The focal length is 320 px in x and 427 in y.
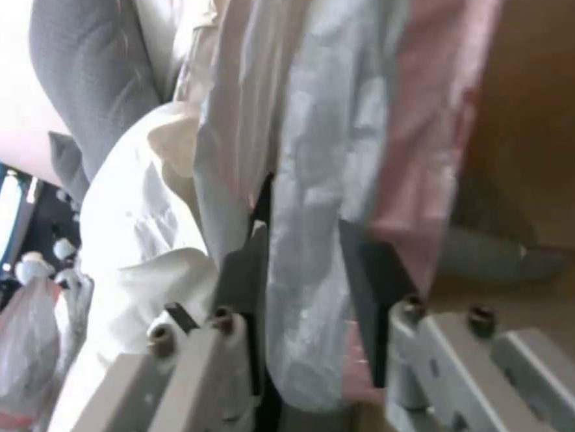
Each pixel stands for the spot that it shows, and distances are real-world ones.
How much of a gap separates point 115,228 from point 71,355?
1.003 ft

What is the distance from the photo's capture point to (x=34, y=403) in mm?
582

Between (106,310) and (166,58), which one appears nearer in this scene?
(106,310)

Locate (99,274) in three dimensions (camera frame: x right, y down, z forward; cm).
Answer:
(-30.6, 7.1, 50.1)

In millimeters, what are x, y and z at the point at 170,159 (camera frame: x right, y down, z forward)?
(-137, -50, 364)

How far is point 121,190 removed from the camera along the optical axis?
1.295 feet

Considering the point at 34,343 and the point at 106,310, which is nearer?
the point at 106,310

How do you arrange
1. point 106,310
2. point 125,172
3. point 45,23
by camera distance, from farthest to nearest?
point 45,23
point 106,310
point 125,172

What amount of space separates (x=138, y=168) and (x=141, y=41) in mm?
378

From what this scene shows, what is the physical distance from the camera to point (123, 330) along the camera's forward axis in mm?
451

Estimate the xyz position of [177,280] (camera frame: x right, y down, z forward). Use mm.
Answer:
(-165, 73, 468)

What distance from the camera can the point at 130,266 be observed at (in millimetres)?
438

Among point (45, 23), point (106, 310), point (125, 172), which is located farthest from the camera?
point (45, 23)

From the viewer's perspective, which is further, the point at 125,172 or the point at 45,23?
the point at 45,23

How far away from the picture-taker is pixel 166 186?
1.166ft

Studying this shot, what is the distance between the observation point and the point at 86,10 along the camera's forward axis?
22.72 inches

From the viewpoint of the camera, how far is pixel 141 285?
45.6cm

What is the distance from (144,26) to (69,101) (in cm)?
19.0

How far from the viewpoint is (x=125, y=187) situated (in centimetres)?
39.0

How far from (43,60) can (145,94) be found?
225mm

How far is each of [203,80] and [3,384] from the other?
0.598 meters

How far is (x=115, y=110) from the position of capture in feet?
1.936

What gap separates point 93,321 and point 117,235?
14.7 centimetres
